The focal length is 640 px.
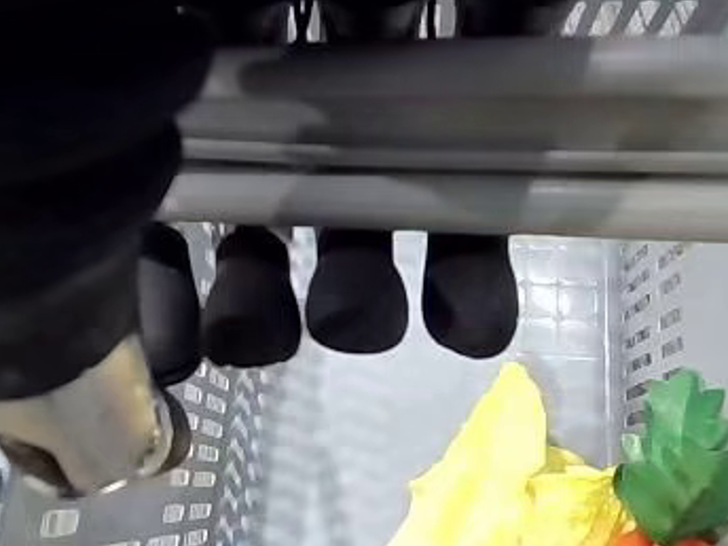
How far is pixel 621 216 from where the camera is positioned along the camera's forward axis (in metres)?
0.097

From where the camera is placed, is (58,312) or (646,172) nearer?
(58,312)

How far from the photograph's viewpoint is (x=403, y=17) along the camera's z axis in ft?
0.298

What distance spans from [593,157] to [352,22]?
37mm

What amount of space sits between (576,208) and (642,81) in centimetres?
1.8

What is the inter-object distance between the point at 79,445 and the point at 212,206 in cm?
4.2

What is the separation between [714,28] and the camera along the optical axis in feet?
0.950

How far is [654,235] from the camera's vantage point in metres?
0.100

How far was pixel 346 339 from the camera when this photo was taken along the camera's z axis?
0.116m

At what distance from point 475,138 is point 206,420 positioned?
280 millimetres

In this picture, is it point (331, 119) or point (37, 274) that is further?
point (331, 119)

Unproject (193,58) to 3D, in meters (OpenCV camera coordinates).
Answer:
(-0.015, -0.020, 0.058)

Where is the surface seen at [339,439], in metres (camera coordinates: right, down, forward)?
(-0.015, 0.101, 0.388)

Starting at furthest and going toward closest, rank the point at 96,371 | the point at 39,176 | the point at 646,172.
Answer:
the point at 646,172
the point at 96,371
the point at 39,176

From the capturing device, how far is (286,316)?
0.125m

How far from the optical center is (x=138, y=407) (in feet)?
0.271

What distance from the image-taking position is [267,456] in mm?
386

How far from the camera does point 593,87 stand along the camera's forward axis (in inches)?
3.42

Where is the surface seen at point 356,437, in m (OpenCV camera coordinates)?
(-0.005, 0.099, 0.387)

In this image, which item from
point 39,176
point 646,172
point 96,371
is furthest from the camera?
point 646,172

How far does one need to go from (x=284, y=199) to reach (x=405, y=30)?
2.9 centimetres

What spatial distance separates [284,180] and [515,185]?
0.033 meters

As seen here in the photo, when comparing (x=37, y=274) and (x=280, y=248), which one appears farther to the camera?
(x=280, y=248)
